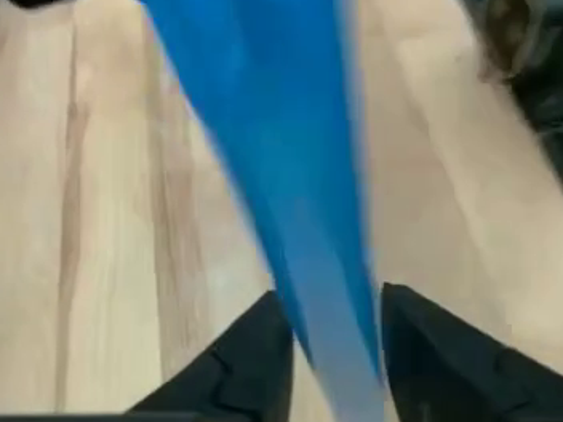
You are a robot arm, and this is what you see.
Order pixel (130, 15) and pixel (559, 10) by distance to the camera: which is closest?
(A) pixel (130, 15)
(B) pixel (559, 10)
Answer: B
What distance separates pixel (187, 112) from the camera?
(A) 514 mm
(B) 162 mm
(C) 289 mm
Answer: C
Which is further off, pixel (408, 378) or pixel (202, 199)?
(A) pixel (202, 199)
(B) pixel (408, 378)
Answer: A
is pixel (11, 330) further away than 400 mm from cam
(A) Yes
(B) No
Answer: B
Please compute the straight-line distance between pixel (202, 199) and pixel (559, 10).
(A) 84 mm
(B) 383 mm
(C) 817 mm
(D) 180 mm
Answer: D
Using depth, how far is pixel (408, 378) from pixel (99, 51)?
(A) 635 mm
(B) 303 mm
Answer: B
